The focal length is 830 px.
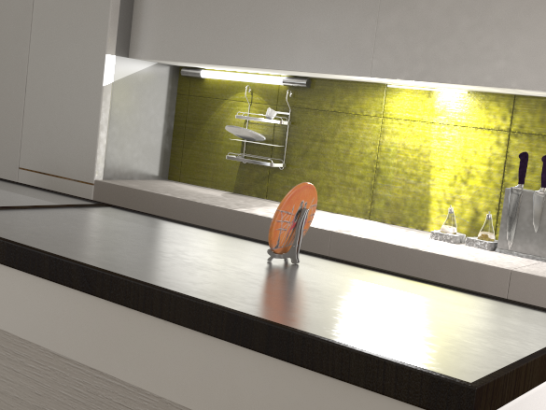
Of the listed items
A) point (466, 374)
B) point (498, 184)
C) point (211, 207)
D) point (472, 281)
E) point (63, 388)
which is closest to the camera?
point (466, 374)

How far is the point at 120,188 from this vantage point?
3508 mm

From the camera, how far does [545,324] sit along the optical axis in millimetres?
1618

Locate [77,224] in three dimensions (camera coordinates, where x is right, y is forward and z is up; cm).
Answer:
(-50, 212, -5)

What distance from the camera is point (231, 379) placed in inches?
55.7

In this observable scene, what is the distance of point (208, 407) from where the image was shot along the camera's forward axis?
4.75 ft

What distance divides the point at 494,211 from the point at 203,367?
184 centimetres

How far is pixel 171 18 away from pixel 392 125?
1.05 meters

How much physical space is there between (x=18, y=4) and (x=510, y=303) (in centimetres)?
296

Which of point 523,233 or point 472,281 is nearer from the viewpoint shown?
point 472,281

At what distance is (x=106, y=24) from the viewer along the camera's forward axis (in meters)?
3.53

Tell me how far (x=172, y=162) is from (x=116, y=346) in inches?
95.7

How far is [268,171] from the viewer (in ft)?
11.9

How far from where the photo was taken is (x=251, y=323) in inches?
54.4

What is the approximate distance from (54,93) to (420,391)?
115 inches

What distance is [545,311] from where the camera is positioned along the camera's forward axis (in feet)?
5.71

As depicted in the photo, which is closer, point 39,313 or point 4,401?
point 39,313

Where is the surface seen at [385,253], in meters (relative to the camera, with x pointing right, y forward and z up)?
(0.37, 2.77, -0.16)

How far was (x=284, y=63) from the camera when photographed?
3.15 metres

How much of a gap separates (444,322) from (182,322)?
0.48 m

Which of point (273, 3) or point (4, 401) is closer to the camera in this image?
point (4, 401)

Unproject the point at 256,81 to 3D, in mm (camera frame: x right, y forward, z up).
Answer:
(-74, 3611, 539)

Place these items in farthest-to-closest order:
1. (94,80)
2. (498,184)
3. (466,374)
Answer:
(94,80) > (498,184) > (466,374)
